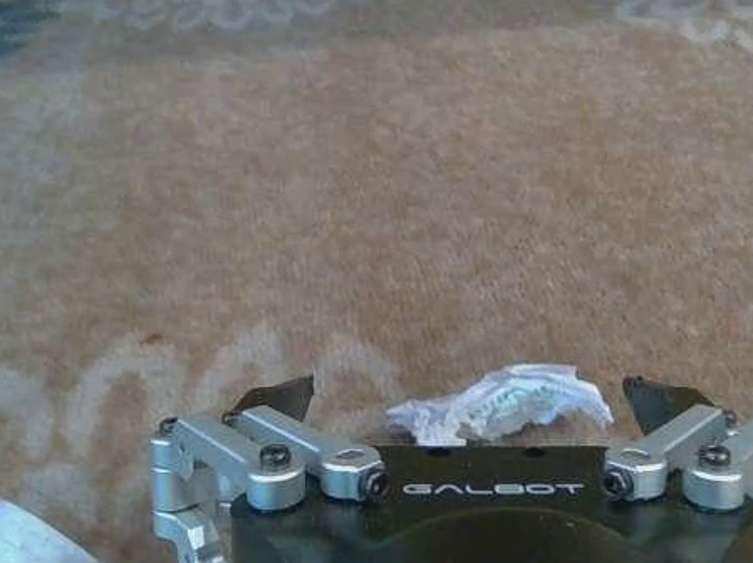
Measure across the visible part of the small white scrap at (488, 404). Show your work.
Real span ≈ 7.5 cm
Edge pixels: (388, 418), (599, 390)
Apparent span = √((599 − 388)² + (418 − 390)²) = 213 px
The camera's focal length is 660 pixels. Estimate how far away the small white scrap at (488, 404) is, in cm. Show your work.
Distance = focal length × real span / apparent span = 660 × 7.5 / 213 = 23.2 cm
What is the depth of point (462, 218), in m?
0.325
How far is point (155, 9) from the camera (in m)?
0.501
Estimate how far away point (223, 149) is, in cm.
36.4
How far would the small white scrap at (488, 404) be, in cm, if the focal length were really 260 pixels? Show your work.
Distance = focal length × real span / apparent span = 260 × 7.5 / 213 = 9.2 cm
